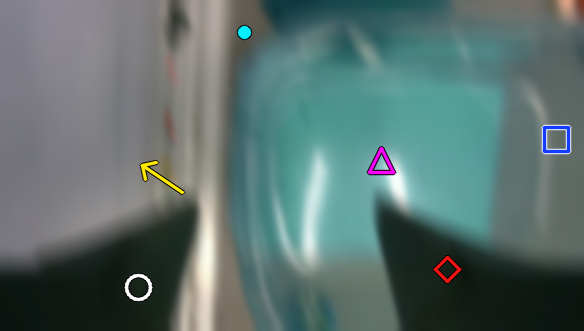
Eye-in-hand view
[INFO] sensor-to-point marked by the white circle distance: 9 centimeters
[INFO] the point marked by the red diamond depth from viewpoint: 8 centimeters
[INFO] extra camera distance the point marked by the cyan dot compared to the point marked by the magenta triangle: 6 centimeters
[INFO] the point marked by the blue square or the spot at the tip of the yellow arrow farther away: the point marked by the blue square
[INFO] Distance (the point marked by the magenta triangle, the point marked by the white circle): 25 centimeters
